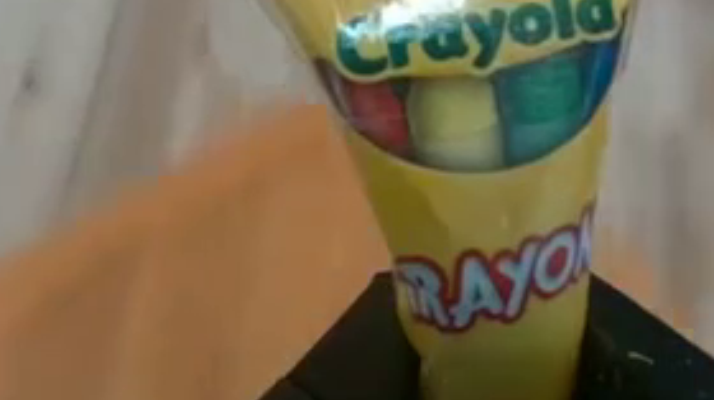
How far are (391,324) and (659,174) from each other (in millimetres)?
430

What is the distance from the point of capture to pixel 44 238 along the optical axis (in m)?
0.313

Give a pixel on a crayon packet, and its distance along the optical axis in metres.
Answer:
(483,182), 0.073 metres

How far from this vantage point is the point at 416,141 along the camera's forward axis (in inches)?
2.81

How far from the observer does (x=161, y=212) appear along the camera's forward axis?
0.336m

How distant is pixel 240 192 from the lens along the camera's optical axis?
13.92 inches

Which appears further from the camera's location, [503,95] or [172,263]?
[172,263]

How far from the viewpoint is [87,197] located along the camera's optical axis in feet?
1.066

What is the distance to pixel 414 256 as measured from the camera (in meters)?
0.077

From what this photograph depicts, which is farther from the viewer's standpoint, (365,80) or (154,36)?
(154,36)

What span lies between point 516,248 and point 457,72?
1.8cm

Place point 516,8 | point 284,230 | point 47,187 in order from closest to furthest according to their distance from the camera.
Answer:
point 516,8 < point 47,187 < point 284,230

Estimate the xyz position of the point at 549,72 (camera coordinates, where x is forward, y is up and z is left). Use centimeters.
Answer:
(6.9, 1.1, -1.7)

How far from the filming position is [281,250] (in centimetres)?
35.3

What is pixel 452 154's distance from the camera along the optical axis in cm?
7.2

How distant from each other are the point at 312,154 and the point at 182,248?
0.075 m

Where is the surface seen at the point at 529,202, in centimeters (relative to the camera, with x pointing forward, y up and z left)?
(7.4, 0.0, -1.6)
